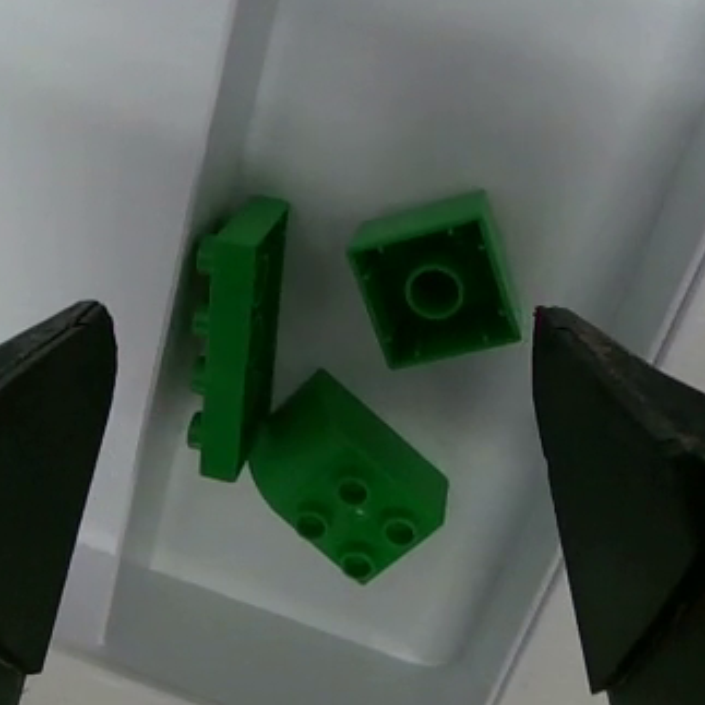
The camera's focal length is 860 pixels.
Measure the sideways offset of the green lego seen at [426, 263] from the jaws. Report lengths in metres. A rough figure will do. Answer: right 0.02
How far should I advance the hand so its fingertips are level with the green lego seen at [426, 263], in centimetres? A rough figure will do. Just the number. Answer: 3
